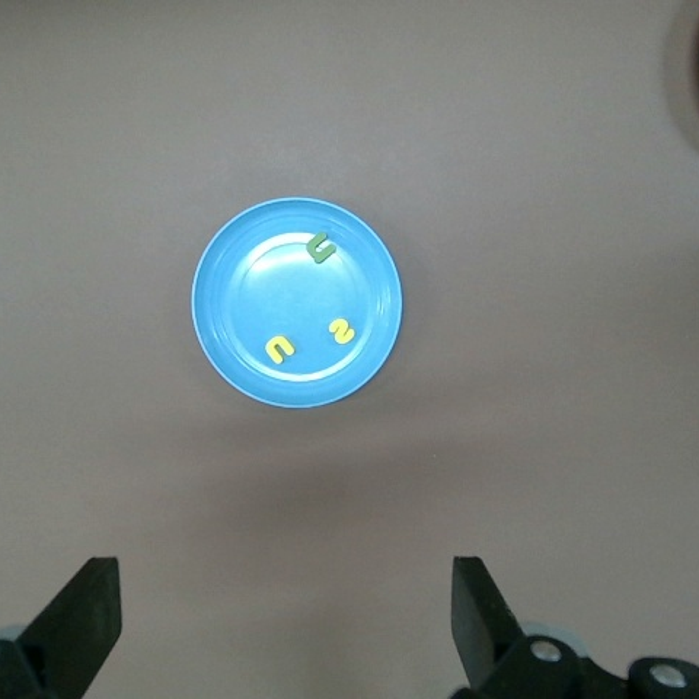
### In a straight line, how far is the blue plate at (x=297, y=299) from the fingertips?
That's about 15.7 in.

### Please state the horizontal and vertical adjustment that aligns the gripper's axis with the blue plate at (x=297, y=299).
Go 0.6 in to the left and 3.3 in up.

